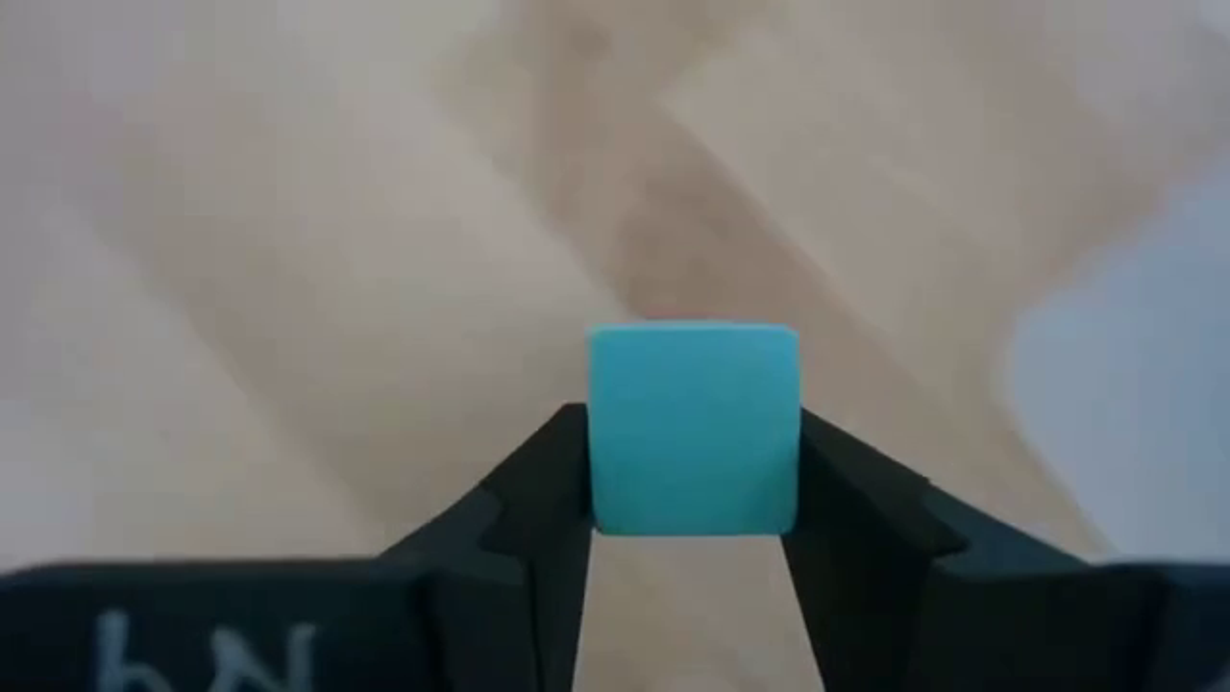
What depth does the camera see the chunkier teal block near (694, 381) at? 3.3 inches.
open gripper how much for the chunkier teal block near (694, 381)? 1.1 inches.
